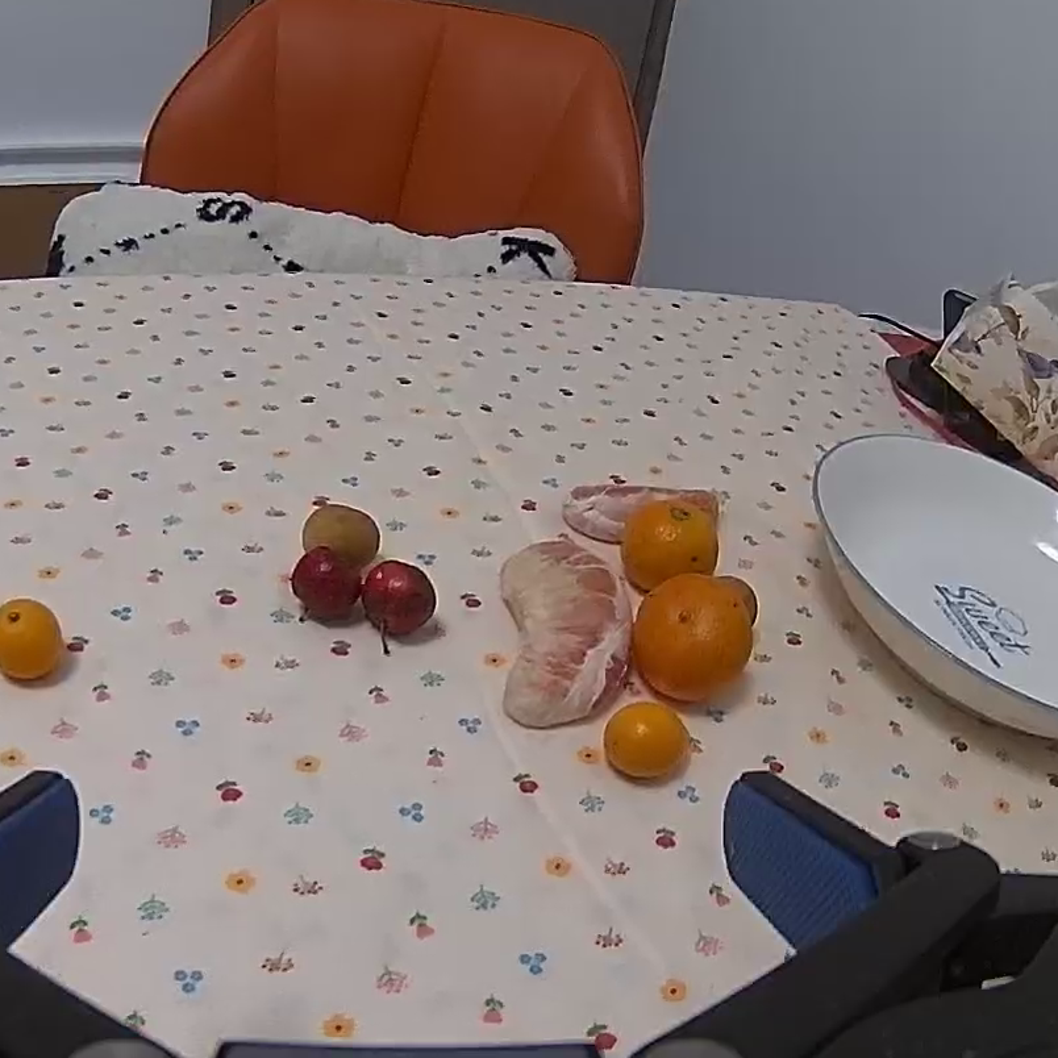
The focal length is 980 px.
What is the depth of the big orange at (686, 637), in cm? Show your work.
Physical size ≈ 4.1 cm
Endpoints: (634, 627), (751, 650)
Size in the image = sqrt((751 - 634)^2 + (650 - 627)^2) = 119 px
Depth = focal length * physical size / size in the image = 980 * 4.1 / 119 = 33.8 cm
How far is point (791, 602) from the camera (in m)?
0.39
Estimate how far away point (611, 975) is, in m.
0.24
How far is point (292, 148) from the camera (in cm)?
90.0
